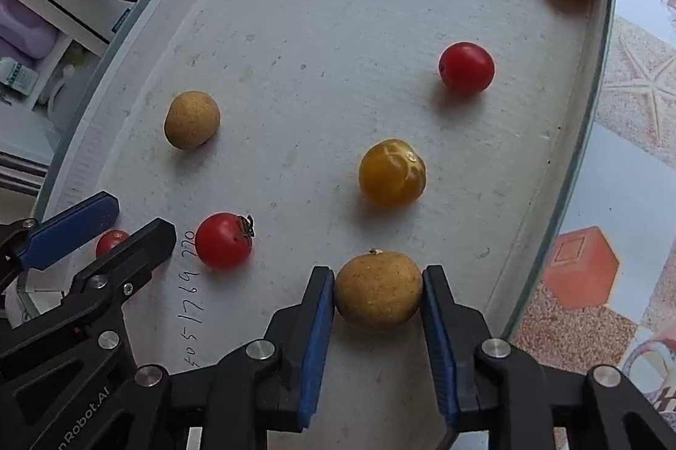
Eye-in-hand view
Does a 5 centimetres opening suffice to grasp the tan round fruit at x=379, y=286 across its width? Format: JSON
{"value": true}
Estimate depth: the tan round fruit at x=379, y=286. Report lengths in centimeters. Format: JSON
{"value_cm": 10.7}
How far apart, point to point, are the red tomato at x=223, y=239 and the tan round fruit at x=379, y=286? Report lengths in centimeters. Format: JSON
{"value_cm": 5.9}
